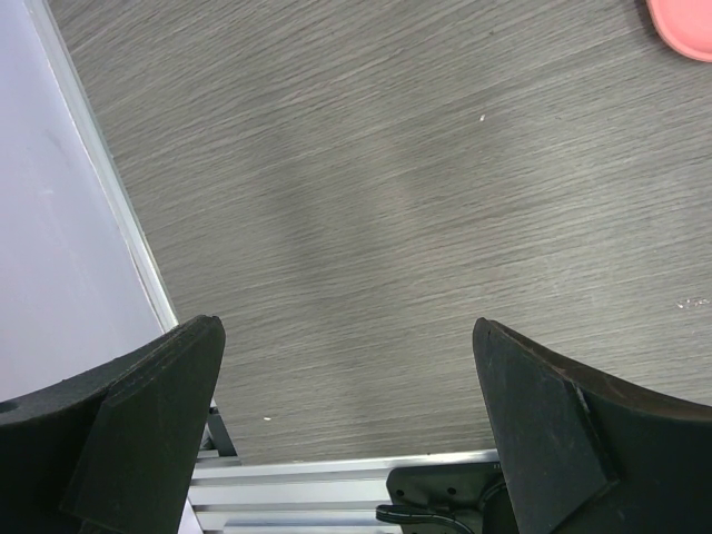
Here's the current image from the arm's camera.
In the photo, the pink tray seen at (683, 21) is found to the right of the gripper.
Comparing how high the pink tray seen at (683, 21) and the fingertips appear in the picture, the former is higher.
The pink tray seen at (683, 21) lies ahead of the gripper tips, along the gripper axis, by 13.5 centimetres.
